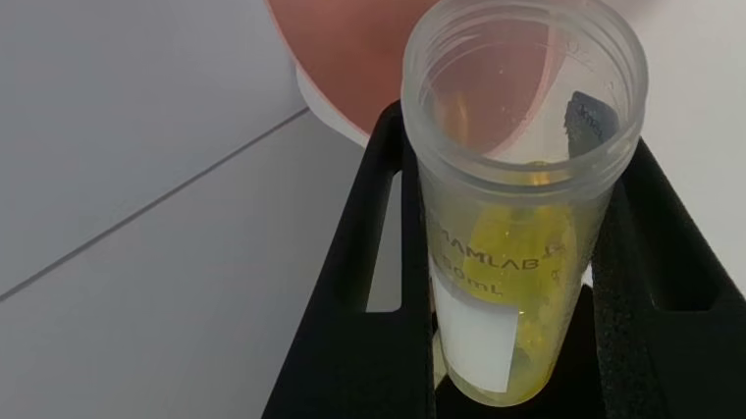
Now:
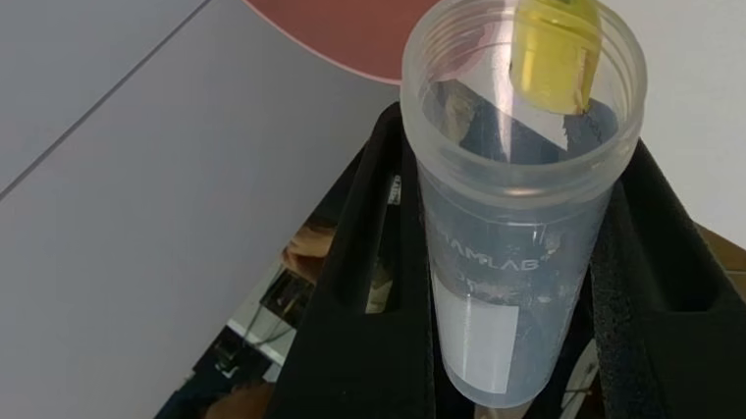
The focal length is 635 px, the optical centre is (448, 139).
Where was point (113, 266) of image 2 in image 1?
[111, 395]
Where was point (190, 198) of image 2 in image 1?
[204, 338]
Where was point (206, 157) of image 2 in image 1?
[229, 295]
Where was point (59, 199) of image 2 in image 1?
[85, 298]
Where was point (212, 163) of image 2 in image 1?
[233, 304]
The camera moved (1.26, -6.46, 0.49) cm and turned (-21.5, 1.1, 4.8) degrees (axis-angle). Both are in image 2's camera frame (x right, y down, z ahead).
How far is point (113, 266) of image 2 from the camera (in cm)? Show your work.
In image 1: (111, 395)
Lens distortion: small
Without the rotation = (111, 395) rotated by (21.5, -1.1, -4.8) degrees = (134, 171)
Disparity in y = 171 - 266 = -95 px
Pixels from centre = 171 - 139 = 32 px
Depth = (focal length × move down - pixels from centre × move ahead) / disparity = (635 × (-6.46) - 32 × 0.49) / (-95) = (-4102.1 - 15.68) / (-95) = -4117.78 / (-95) = 43.3 cm
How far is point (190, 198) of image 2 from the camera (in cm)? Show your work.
In image 1: (204, 338)
Lens distortion: small
Without the rotation = (204, 338) rotated by (21.5, -1.1, -4.8) degrees = (209, 113)
Disparity in y = 113 - 198 = -85 px
Pixels from centre = 113 - 139 = -26 px
Depth = (focal length × move down - pixels from centre × move ahead) / disparity = (635 × (-6.46) - (-26) × 0.49) / (-85) = (-4102.1 - (-12.74)) / (-85) = -4089.36 / (-85) = 48.1 cm
